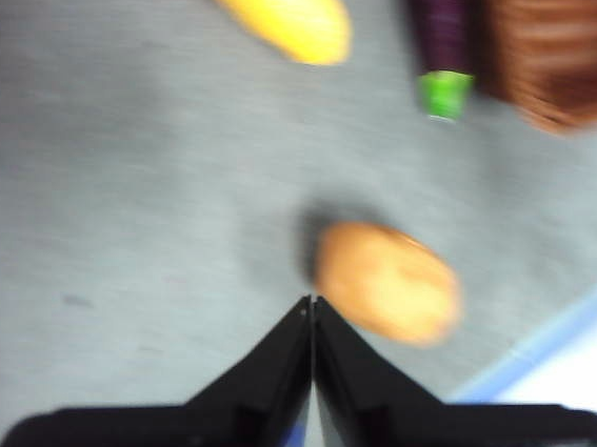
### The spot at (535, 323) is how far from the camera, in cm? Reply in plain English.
Measured from the camera, the spot at (535, 323) is 39 cm away.

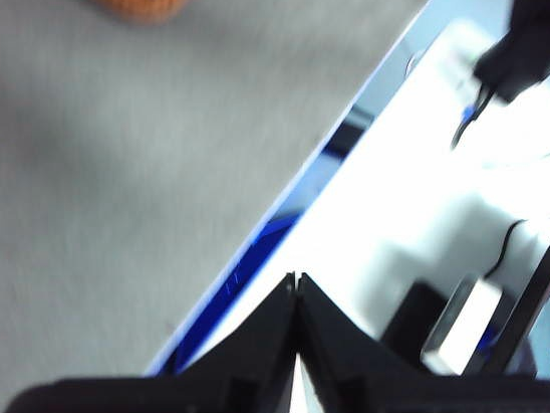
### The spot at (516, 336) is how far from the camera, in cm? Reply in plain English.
Measured from the camera, the spot at (516, 336) is 30 cm away.

